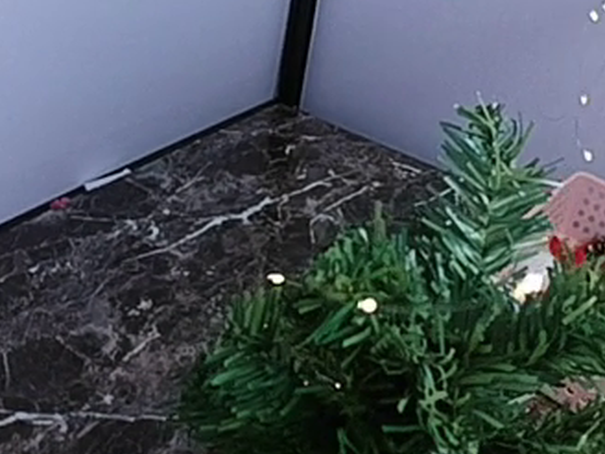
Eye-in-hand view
- I need to know which is nearer the camera, the tree @ (432, 368) or point (185, 133). Answer in a sentence.
- The tree @ (432, 368) is closest.
- I need to know which is nearer the camera, point (34, 399) or point (498, 174). Answer in a sentence.
- Point (498, 174) is closest.
- I need to know which is nearer the camera, point (227, 126) or point (552, 349). Answer in a sentence.
- Point (552, 349) is closest.
- Distance of point (349, 325) from the lens? Tell me briefly.
- Roughly 189 mm from the viewpoint.
- please estimate depth for point (500, 384)
Answer in a sentence.
- It's 179 mm away.
